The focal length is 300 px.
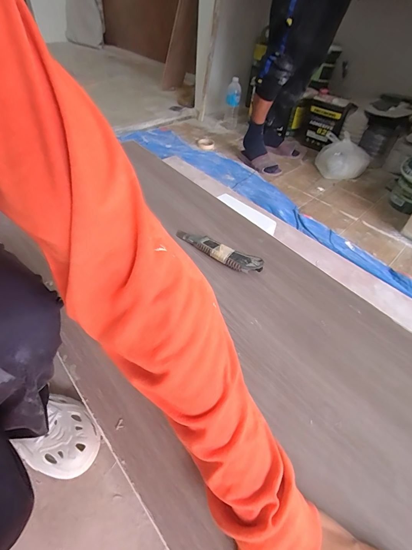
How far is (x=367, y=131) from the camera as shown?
1454 mm

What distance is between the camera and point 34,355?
25.9cm

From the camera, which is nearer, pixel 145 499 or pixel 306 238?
pixel 145 499

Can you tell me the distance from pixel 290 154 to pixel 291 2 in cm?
61.6

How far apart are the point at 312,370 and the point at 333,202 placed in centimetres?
107.5

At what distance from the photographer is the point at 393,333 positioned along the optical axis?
16.20 inches

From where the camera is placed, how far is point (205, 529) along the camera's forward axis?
0.259m

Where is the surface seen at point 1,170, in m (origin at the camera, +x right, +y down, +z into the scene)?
(-0.116, -0.059, 0.168)

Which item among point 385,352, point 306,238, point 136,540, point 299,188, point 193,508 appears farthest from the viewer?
point 299,188

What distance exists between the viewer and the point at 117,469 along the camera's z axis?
1.753 feet

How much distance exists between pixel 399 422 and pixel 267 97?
132.9cm

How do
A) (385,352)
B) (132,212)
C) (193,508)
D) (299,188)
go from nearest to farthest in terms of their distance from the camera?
(132,212)
(193,508)
(385,352)
(299,188)

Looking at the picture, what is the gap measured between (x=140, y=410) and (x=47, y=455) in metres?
0.305

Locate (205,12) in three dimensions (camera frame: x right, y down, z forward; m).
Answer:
(-0.003, -1.407, 1.589)

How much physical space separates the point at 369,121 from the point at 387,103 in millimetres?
128

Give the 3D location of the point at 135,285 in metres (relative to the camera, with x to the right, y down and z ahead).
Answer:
(-0.046, 0.007, 0.196)

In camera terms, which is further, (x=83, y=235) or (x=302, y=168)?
(x=302, y=168)

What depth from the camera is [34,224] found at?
185mm

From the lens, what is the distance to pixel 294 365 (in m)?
0.372

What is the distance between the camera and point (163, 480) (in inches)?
11.08

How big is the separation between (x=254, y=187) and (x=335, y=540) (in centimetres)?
121.8

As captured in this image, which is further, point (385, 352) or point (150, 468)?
point (385, 352)

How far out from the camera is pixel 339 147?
1.380 meters
